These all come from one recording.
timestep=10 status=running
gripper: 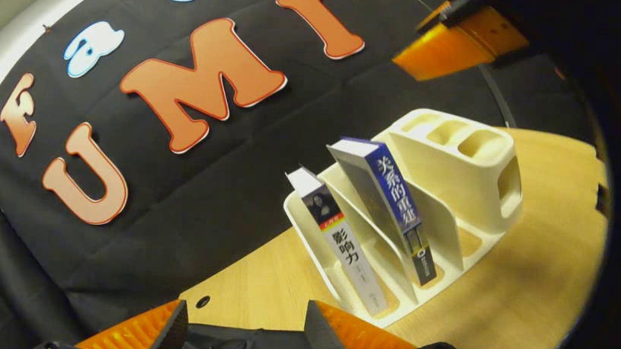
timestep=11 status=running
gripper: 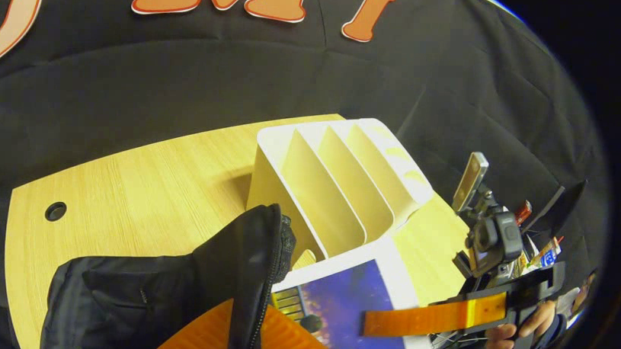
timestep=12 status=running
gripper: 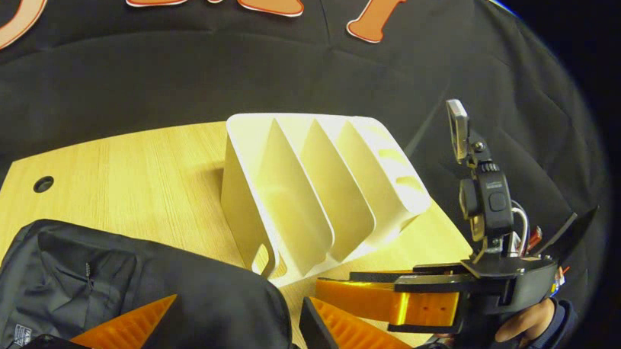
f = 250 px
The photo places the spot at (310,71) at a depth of 61.6 cm.
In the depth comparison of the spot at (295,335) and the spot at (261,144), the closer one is the spot at (295,335).
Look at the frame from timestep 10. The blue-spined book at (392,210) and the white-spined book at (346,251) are 7.6 cm apart.
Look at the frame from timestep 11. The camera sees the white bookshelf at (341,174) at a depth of 47.3 cm.
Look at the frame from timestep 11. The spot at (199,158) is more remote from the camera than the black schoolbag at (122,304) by 32.5 cm.
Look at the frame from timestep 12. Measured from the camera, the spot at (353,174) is 48.2 cm away.
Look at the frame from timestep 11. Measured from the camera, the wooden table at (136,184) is 41.1 cm away.
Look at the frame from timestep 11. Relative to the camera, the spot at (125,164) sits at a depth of 43.6 cm.
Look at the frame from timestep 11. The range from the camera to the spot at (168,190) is 42.6 cm.
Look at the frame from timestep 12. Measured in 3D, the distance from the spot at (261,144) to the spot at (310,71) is 34.3 cm.
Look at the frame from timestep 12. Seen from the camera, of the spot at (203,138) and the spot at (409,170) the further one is the spot at (203,138).
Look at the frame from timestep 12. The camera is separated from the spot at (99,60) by 30.1 cm.
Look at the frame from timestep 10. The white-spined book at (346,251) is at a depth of 26.3 cm.
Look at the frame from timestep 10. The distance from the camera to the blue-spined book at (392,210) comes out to 27.4 cm.
